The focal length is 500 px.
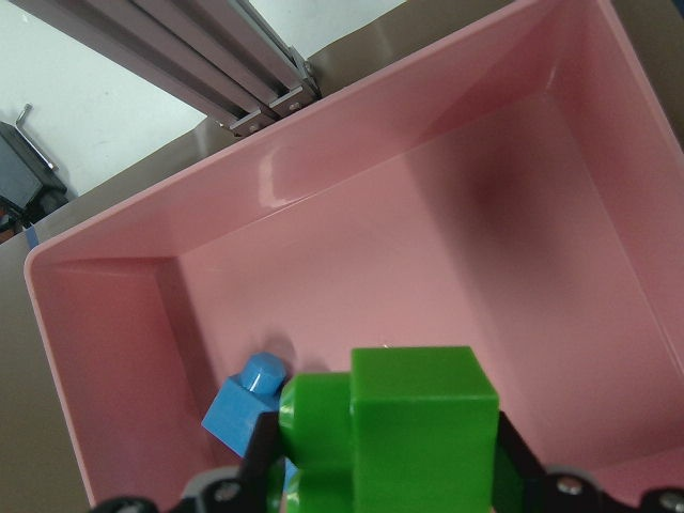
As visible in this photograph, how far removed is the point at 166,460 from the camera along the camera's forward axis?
31.7cm

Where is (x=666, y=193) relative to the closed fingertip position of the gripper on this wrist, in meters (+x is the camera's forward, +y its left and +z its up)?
(0.051, -0.125, 0.084)

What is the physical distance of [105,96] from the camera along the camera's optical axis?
49.1 centimetres

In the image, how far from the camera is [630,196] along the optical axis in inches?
9.85

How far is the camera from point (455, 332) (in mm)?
311

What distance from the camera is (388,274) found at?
32.4 centimetres

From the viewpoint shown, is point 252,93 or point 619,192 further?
point 252,93

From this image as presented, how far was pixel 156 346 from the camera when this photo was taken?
0.347 m

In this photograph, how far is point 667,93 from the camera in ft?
0.934

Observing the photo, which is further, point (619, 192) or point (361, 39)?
point (361, 39)

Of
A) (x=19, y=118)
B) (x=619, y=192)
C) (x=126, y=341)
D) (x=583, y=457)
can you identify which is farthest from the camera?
(x=19, y=118)

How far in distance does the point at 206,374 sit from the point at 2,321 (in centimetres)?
20.1

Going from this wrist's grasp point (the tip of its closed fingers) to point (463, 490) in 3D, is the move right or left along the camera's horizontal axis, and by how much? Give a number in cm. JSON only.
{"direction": "right", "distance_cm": 2.0}

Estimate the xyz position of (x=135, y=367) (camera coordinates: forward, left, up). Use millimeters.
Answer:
(324, 136, -72)

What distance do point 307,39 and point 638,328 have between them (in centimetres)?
34.1

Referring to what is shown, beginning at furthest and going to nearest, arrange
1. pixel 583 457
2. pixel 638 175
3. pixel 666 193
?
pixel 583 457, pixel 638 175, pixel 666 193

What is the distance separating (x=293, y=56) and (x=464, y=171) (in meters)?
0.132

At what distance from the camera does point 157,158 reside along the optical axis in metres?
0.379

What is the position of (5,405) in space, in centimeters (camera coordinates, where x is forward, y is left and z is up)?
(41.4, 28.3, -12.5)

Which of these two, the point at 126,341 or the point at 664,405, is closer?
the point at 664,405

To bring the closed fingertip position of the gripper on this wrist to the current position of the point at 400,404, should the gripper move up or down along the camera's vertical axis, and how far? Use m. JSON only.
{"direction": "up", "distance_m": 0.020}

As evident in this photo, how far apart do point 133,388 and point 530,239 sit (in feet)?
0.866

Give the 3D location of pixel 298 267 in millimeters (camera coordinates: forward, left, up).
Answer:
(341, 31, -8)

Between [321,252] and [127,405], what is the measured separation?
0.507 ft

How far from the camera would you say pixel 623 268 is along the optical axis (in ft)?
0.939

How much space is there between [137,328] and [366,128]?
20.5cm

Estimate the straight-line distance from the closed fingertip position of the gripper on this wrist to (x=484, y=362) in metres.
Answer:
0.163
